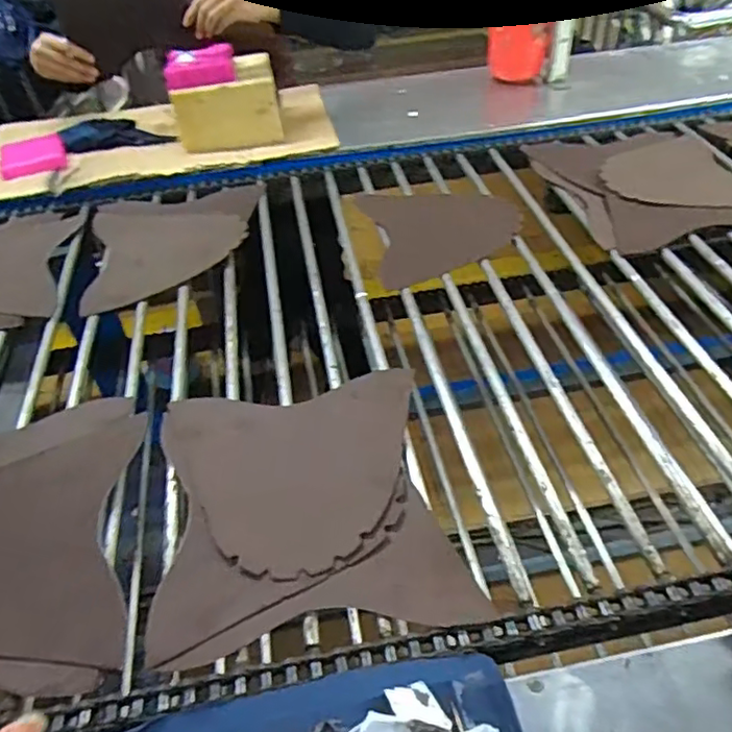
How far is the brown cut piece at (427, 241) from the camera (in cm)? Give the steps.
Opposite edges: (359, 210), (519, 210)
Actual size ≈ 23.1 cm
Size in pixels = 519 - 359 = 160 px
Focal length ≈ 640 px
Depth = focal length · actual size / size in pixels = 640 · 23.1 / 160 = 92.4 cm
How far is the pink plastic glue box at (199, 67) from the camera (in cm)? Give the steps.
Opposite edges: (163, 73), (233, 61)
Actual size ≈ 12.0 cm
Size in pixels = √((233 - 163)² + (73 - 61)²) = 71 px
Depth = focal length · actual size / size in pixels = 640 · 12.0 / 71 = 108.2 cm
